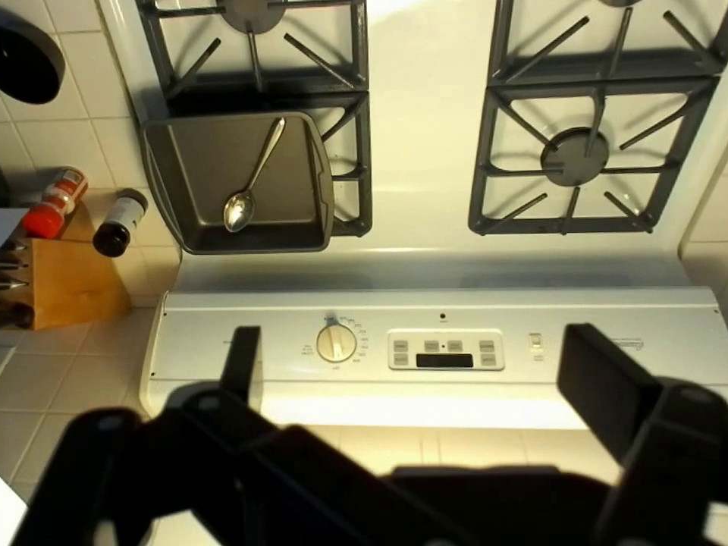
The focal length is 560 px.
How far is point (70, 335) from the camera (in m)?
0.96
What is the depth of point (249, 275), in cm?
88.3
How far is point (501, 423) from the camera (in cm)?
72.5
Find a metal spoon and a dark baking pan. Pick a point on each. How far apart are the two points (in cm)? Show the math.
Metal spoon: pixel (240, 205), depth ≈ 79.9 cm
Dark baking pan: pixel (203, 150), depth ≈ 74.8 cm
Offset in the image plane ≈ 8.1 cm
Depth offset = 79.9 - 74.8 = 5.1 cm
Straight-line distance = sqrt(offset in the image plane^2 + depth offset^2) = sqrt(8.1^2 + 5.1^2) = 9.6 cm
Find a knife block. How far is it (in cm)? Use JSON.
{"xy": [75, 294], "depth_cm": 80.9}
